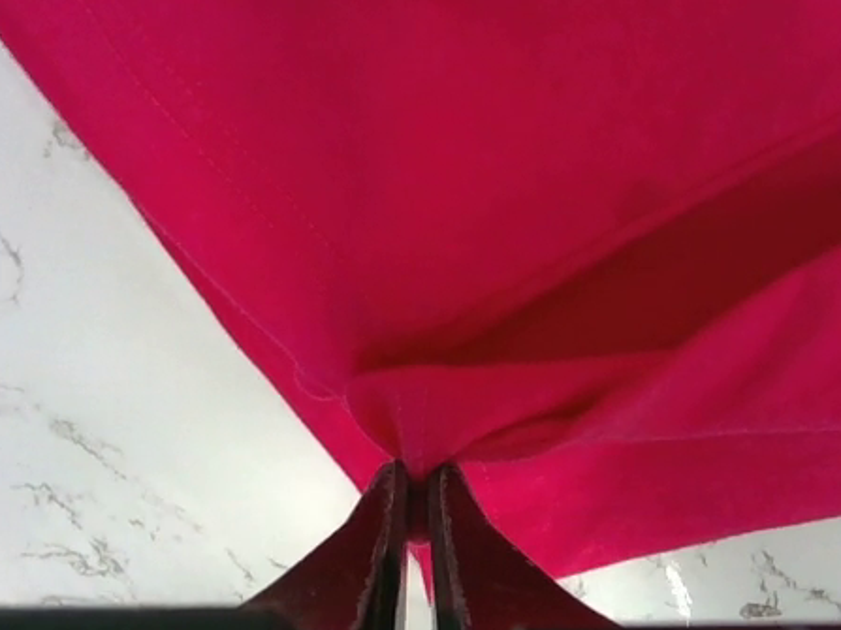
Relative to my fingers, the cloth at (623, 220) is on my right.
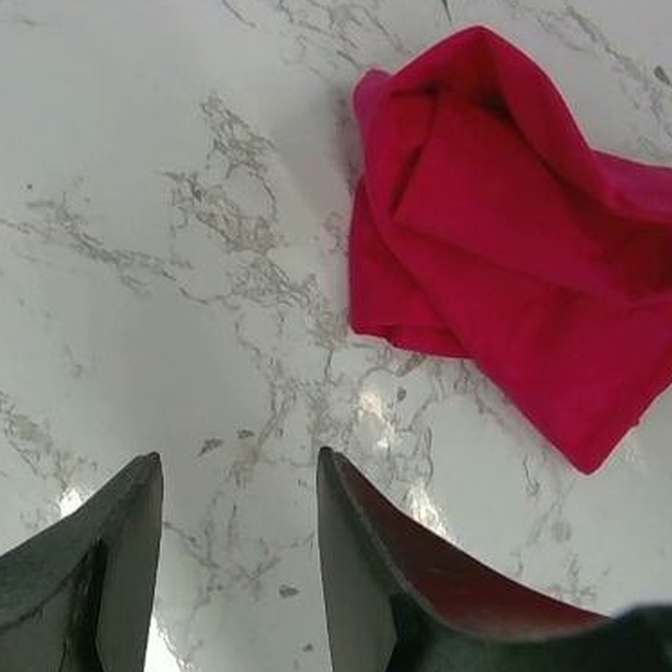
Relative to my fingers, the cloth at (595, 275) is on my right.
